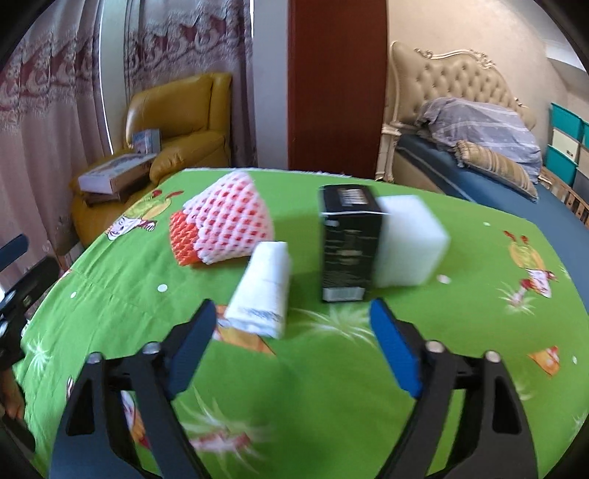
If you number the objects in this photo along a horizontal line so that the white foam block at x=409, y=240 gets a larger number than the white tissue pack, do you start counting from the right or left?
left
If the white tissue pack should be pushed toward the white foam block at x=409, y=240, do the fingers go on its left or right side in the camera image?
left
